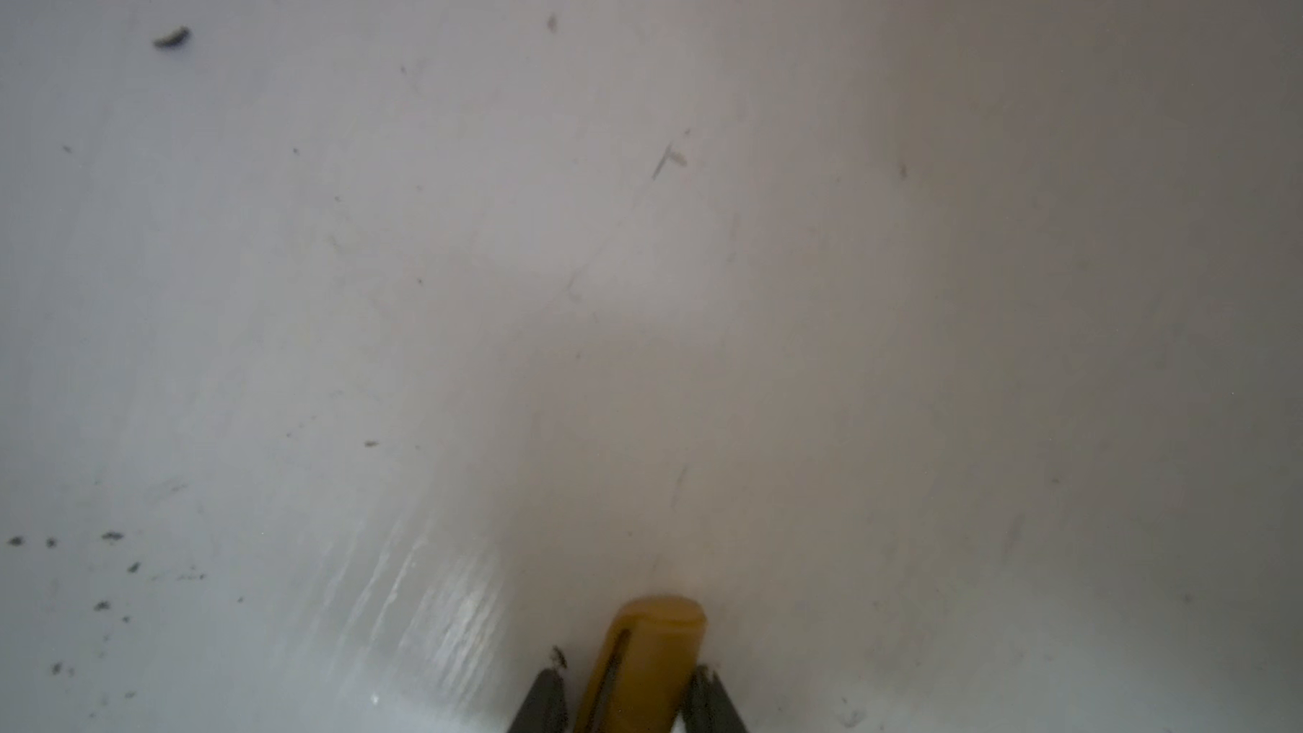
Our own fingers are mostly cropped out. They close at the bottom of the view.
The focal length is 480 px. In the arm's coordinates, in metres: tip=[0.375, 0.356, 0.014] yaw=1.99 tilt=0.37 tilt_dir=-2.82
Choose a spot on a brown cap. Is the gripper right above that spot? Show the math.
Brown cap: at (656, 622)
Going straight down, the gripper lands at: (622, 697)
Gap right in the picture ~ 0.006 m
Gap up in the picture ~ 0.017 m
Picture right, in the arm's axes = (cos(yaw), sin(yaw)) = (cos(1.99), sin(1.99)) = (-0.407, 0.913)
Picture up, in the arm's axes = (-sin(yaw), cos(yaw)) = (-0.913, -0.407)
Move = gap right * picture right + gap up * picture up = 0.006 * (-0.407, 0.913) + 0.017 * (-0.913, -0.407) = (-0.018, -0.001) m
Goal = tip + move = (0.375, 0.356) + (-0.018, -0.001) = (0.357, 0.355) m
Distance to move = sqrt((-0.018)**2 + (-0.001)**2) = 0.018 m
Lined up (within 0.02 m)? 0.018 < 0.02, so yes
